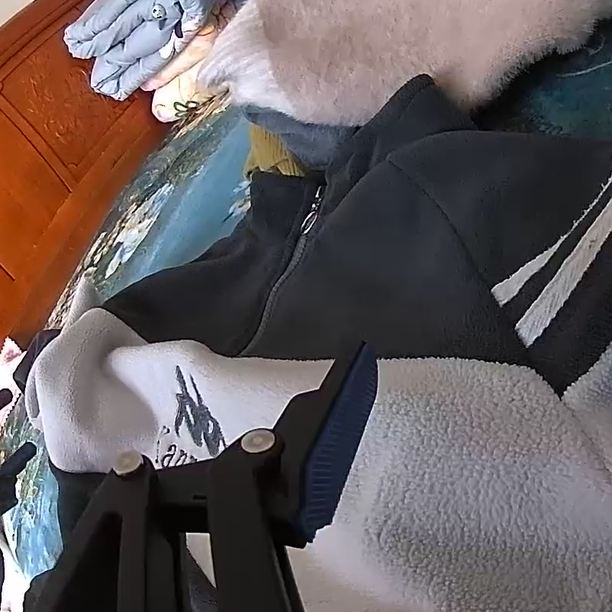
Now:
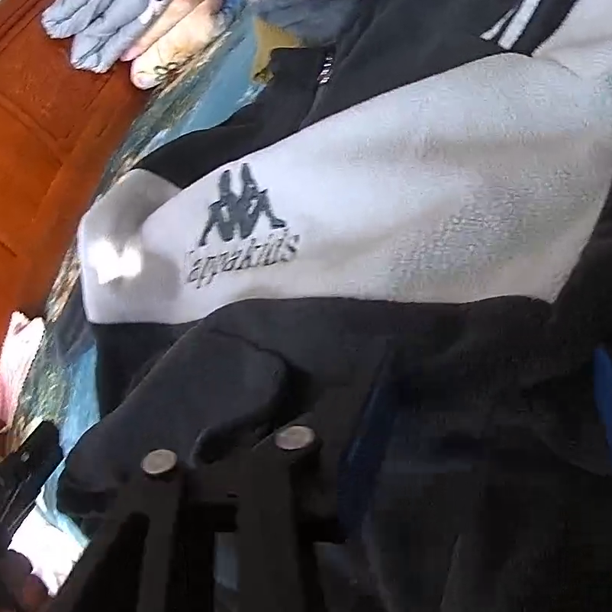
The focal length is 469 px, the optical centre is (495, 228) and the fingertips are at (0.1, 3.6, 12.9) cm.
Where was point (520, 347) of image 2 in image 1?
out of view
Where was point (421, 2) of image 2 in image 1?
[424, 171]
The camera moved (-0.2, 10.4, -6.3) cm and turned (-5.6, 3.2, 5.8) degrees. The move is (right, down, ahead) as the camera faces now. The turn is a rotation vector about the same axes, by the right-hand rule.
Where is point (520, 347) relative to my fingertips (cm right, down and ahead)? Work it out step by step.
In image 1: out of view, so can't triangulate
Estimated depth: about 12.0 cm
Right of the camera = (x - centre x) * depth / focal length = (520 - 495) * 12.0 / 469 = 0.6 cm
Down from the camera = (y - centre y) * depth / focal length = (347 - 228) * 12.0 / 469 = 3.0 cm
Offset = (right, down, depth) - fingertips = (0.6, 3.0, 12.0) - (0.1, 3.6, 12.9) = (0.5, -0.6, -0.9) cm
Would the fingertips close on that exact spot? yes
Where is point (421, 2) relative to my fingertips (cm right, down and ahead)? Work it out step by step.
In image 1: (424, 171)
Lens distortion: too large to triangulate
Estimated depth: about 27.4 cm
Right of the camera: about -4.7 cm
Down from the camera: about -14.5 cm
Offset = (right, down, depth) - fingertips = (-4.7, -14.5, 27.4) - (0.1, 3.6, 12.9) = (-4.8, -18.1, 14.5) cm
Would the fingertips close on that exact spot? no
